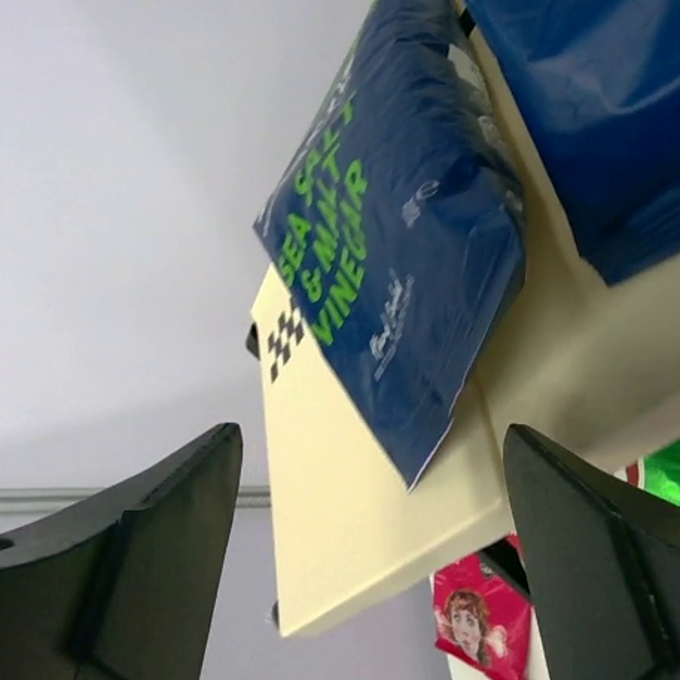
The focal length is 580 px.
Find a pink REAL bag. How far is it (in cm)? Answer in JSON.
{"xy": [482, 618], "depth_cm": 80.6}
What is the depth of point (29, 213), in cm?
45.4
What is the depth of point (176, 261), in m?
0.522
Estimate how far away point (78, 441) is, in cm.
74.9
